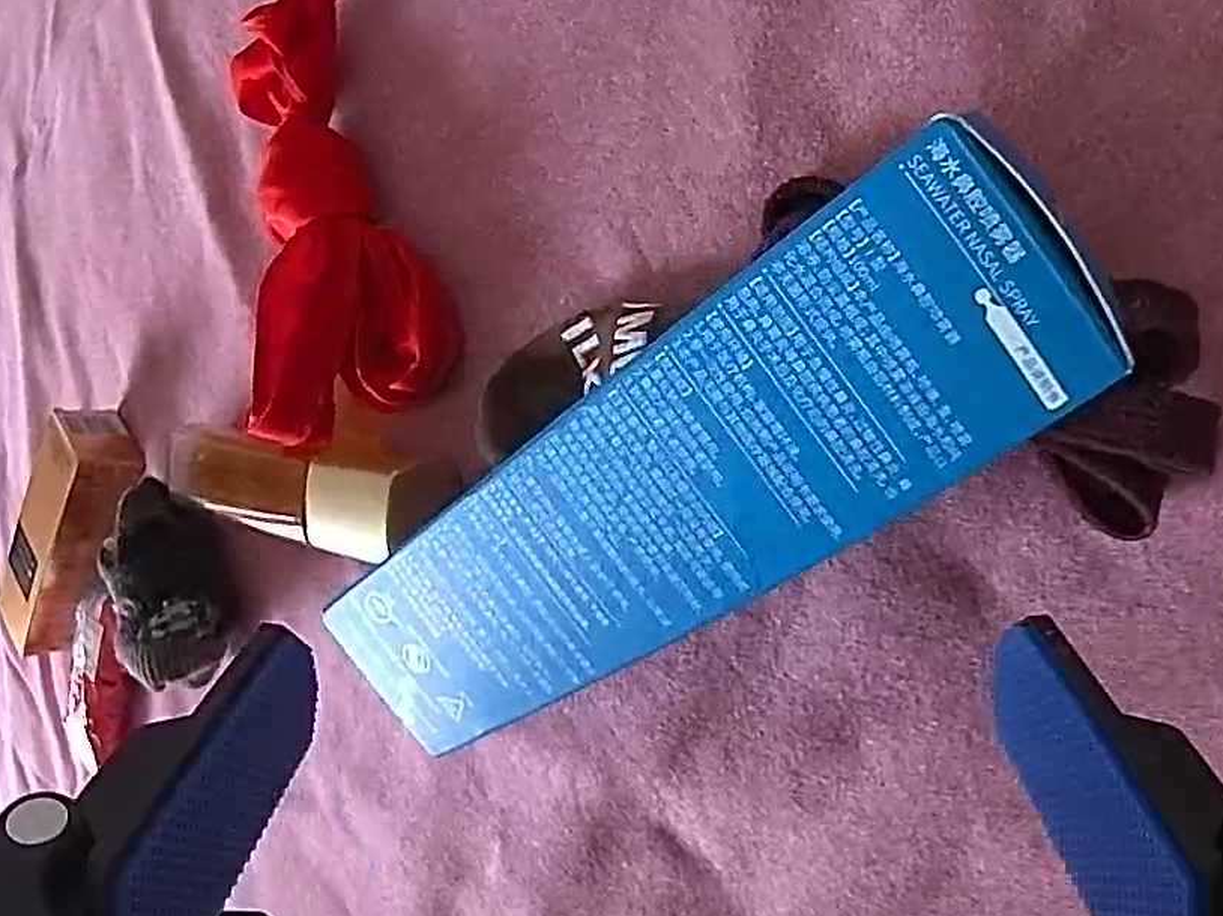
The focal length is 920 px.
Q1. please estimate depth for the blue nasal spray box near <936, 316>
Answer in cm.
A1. Approximately 12.7 centimetres.

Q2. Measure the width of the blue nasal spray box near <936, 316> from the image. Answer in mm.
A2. Approximately 44 millimetres.

